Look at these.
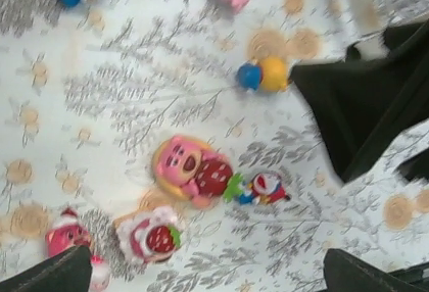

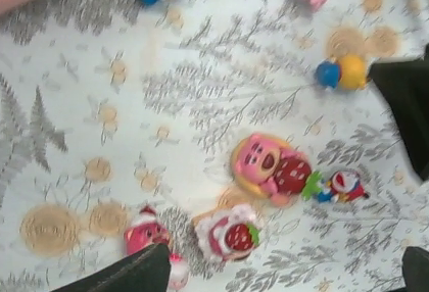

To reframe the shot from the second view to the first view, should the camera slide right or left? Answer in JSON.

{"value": "right"}

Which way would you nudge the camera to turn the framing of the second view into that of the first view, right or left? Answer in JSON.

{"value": "right"}

